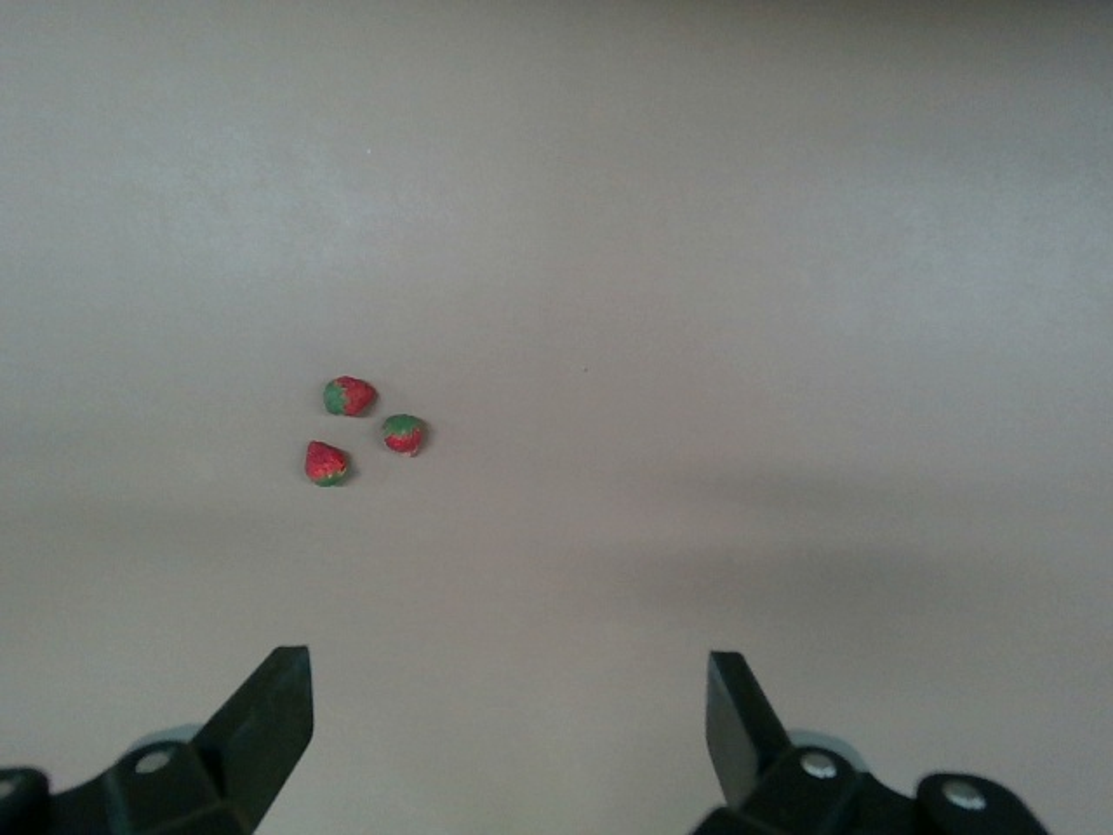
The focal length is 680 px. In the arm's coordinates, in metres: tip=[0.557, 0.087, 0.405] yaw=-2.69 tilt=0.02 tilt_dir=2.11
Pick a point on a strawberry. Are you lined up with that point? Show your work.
Strawberry: at (350, 395)
Spot straight below the gripper: (542, 426)
Error right in the image ≈ -0.154 m
Error up in the image ≈ 0.031 m
Image right, in the arm's axes = (cos(yaw), sin(yaw)) = (cos(-2.69), sin(-2.69)) = (-0.900, -0.436)
Image up, in the arm's axes = (-sin(yaw), cos(yaw)) = (0.436, -0.900)
Move = error right × image right + error up × image up = -0.154 × (-0.900, -0.436) + 0.031 × (0.436, -0.900) = (0.152, 0.039) m
Target = tip + move = (0.557, 0.087) + (0.152, 0.039) = (0.709, 0.126) m
Distance to move = √(0.152² + 0.039²) = 0.157 m
Lined up (within 0.02 m)? 0.157 ≥ 0.02, so no
